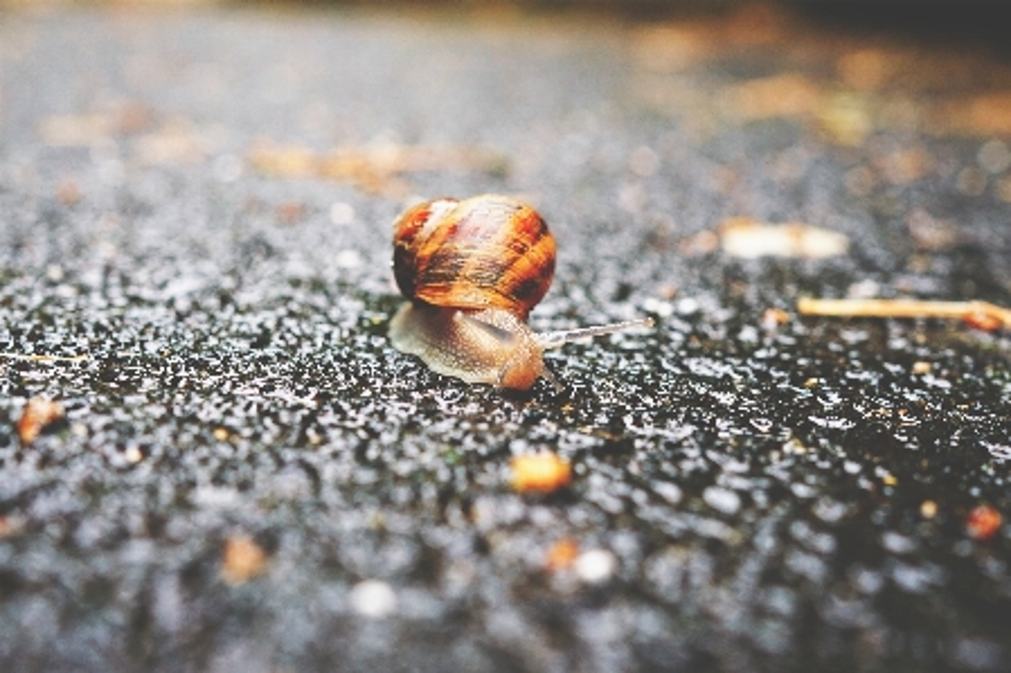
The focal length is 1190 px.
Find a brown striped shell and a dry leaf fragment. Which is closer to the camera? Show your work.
Brown striped shell: pixel (473, 253), depth ≈ 19.9 cm
Dry leaf fragment: pixel (780, 239), depth ≈ 27.0 cm
Compare the depths: 19.9 < 27.0
Closer: brown striped shell
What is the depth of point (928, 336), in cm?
22.0
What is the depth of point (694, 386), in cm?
19.6
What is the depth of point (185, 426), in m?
0.176
